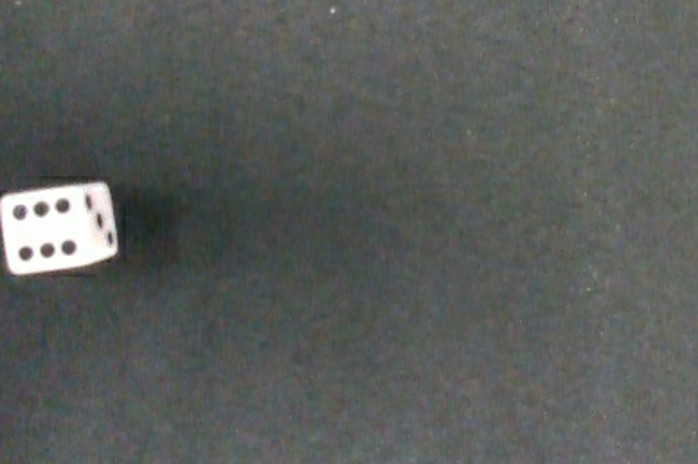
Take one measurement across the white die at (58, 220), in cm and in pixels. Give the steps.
Actual size ≈ 1.7 cm
Edges: (54, 185), (64, 271)
Size in pixels = √((64 - 54)² + (271 - 185)²) = 87 px
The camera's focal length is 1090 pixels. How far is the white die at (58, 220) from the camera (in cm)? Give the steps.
Depth = focal length · actual size / size in pixels = 1090 · 1.7 / 87 = 21.3 cm
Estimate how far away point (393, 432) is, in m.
0.231
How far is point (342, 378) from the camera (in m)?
0.231
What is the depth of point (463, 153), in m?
0.230
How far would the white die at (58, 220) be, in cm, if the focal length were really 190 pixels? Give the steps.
Depth = focal length · actual size / size in pixels = 190 · 1.7 / 87 = 3.7 cm
